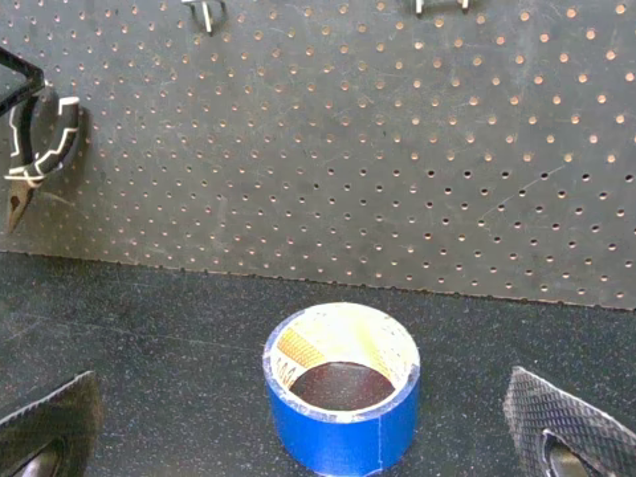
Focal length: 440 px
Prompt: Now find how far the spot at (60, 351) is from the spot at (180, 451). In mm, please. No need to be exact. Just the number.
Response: 155

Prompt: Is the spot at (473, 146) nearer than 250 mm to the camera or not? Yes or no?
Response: No.

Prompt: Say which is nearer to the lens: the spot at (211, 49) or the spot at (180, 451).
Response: spot at (180, 451)

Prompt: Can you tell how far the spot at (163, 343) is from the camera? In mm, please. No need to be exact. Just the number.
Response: 341

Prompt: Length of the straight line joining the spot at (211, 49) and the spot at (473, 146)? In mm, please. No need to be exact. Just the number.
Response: 215

